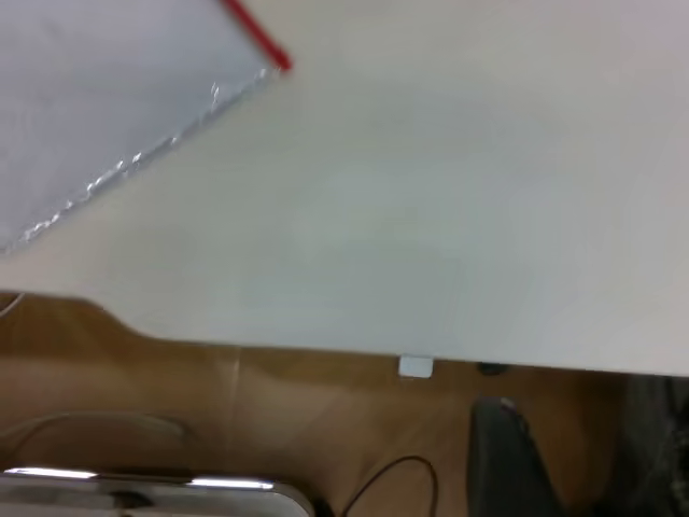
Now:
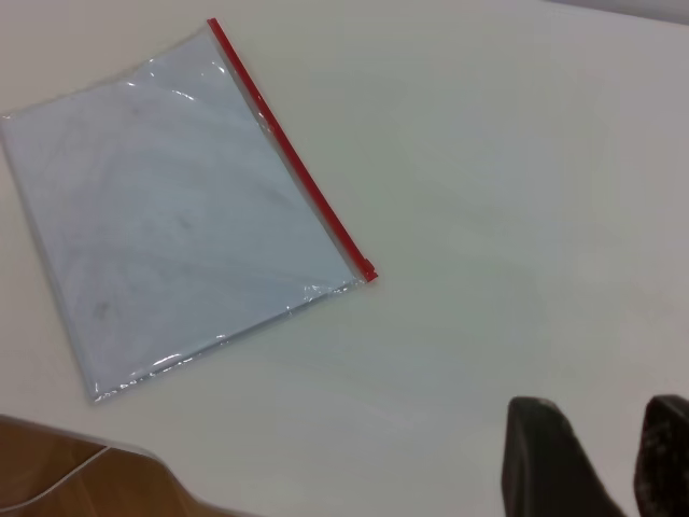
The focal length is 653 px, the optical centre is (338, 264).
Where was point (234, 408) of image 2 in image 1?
[158, 240]
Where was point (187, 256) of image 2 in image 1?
[64, 69]
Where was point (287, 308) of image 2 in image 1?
[196, 118]
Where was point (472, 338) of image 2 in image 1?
[407, 124]
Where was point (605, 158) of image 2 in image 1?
out of view
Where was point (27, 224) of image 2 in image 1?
out of view
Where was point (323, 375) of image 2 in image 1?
[249, 190]
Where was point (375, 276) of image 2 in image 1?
[292, 63]
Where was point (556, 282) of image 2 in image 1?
[497, 42]
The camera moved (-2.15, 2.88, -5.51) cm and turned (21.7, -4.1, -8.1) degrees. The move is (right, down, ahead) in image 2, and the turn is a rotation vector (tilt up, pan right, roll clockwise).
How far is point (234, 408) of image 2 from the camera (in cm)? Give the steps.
Same point in image 1: (158, 240)
Lens distortion: small
Without the rotation = (158, 240) rotated by (-21.7, 4.1, 8.1) degrees = (187, 470)
Shift in y = 470 - 408 = 62 px
Pixels from centre = 470 - 264 = 206 px
Depth = (focal length * move down - pixels from centre * move ahead) / shift = (653 * 2.88 - 206 * (-5.51)) / 62 = (1880.64 - (-1135.06)) / 62 = 3015.7 / 62 = 48.6 cm
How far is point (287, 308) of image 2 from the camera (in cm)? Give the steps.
Same point in image 1: (196, 118)
Lens distortion: small
Without the rotation = (196, 118) rotated by (-21.7, 4.1, 8.1) degrees = (250, 353)
Shift in y = 353 - 308 = 45 px
Pixels from centre = 353 - 264 = 89 px
Depth = (focal length * move down - pixels from centre * move ahead) / shift = (653 * 2.88 - 89 * (-5.51)) / 45 = (1880.64 - (-490.39)) / 45 = 2371.03 / 45 = 52.7 cm
